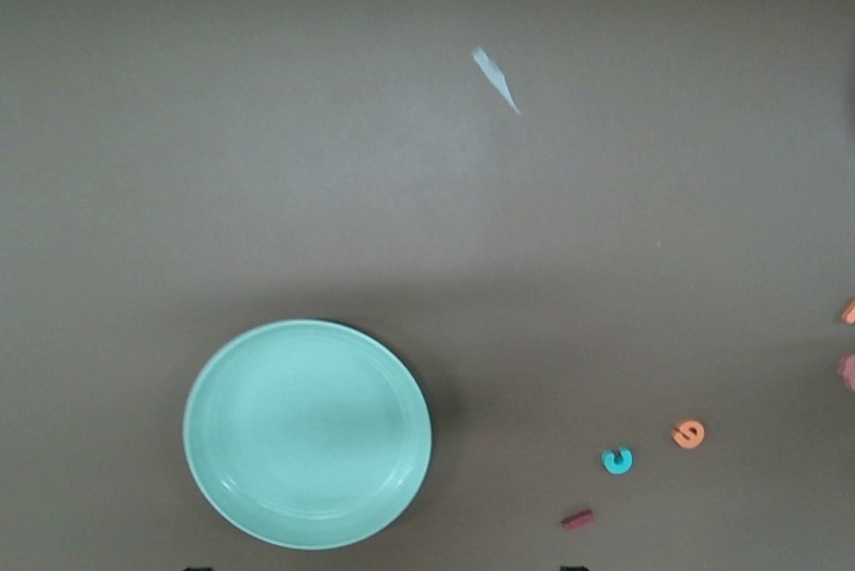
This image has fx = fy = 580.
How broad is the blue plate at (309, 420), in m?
0.199 m
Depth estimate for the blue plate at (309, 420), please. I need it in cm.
48.6 cm
